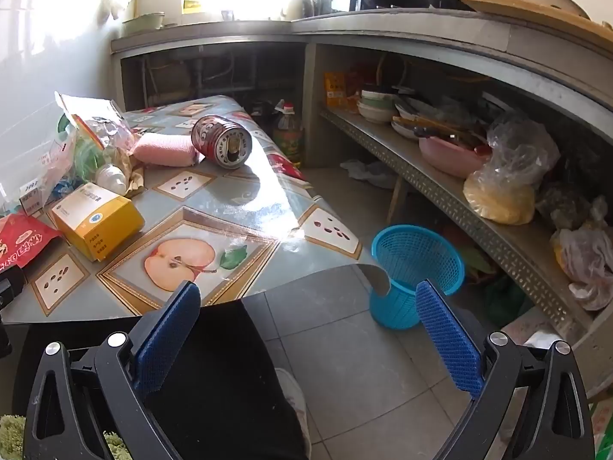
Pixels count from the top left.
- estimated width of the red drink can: 5.7 cm
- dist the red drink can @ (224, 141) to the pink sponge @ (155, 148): 12.0 cm
